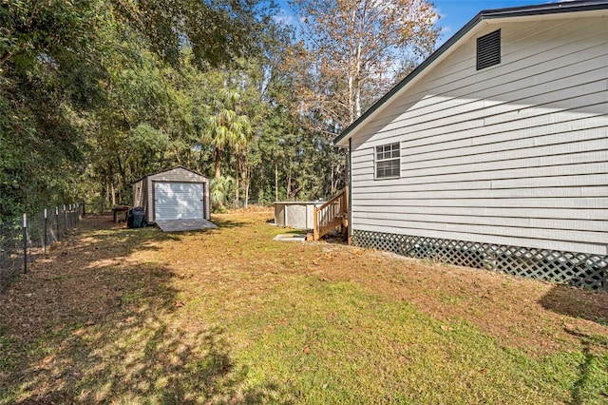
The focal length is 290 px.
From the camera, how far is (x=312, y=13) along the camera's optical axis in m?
13.5

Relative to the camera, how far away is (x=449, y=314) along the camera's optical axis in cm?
359

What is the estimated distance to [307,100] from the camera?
15172 millimetres

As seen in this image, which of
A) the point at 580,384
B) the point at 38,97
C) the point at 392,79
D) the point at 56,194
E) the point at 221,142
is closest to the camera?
the point at 580,384

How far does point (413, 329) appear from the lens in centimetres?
319

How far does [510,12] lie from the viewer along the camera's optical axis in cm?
483

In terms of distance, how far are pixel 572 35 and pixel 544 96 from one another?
912 millimetres

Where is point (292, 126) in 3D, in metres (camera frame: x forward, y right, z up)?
(27.27, -1.13, 7.18)

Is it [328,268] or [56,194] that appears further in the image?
[56,194]

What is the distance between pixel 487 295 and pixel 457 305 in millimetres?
740

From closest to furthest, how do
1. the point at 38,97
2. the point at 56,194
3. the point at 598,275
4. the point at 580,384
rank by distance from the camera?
the point at 580,384, the point at 598,275, the point at 38,97, the point at 56,194

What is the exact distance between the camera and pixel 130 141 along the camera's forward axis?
17.3 metres

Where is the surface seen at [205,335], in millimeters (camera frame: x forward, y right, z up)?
(3131, -1074, -1447)

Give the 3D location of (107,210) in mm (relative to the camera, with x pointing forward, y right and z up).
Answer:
(24922, -17052, -702)

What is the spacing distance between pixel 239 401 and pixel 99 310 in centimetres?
274

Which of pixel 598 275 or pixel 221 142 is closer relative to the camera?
pixel 598 275

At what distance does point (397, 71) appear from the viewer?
15.5 m

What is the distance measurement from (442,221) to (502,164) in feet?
5.15

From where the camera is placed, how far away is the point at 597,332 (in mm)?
3078

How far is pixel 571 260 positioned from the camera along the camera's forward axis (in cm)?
448

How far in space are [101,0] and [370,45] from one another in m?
11.5

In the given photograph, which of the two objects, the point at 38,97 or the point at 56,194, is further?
the point at 56,194

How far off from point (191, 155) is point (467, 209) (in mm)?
23529
